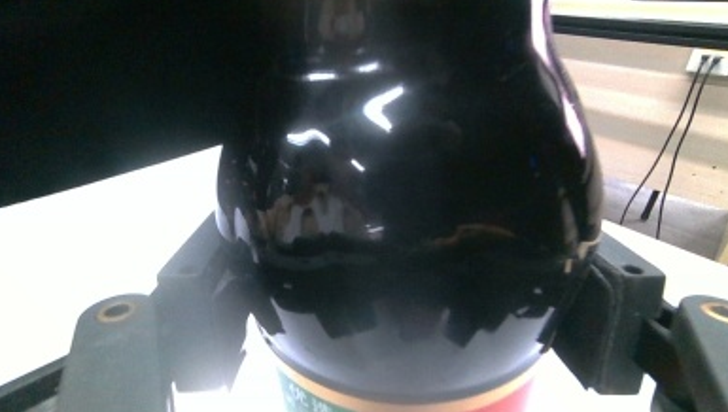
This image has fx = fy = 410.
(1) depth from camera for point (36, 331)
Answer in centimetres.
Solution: That's 24.2 cm.
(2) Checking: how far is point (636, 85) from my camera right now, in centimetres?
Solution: Its depth is about 117.1 cm.
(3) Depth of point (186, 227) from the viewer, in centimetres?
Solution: Close to 33.7 cm.
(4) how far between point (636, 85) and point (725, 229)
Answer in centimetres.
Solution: ~50.9 cm
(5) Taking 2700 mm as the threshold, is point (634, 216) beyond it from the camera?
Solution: nope
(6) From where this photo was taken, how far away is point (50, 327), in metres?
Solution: 0.245 m from the camera.
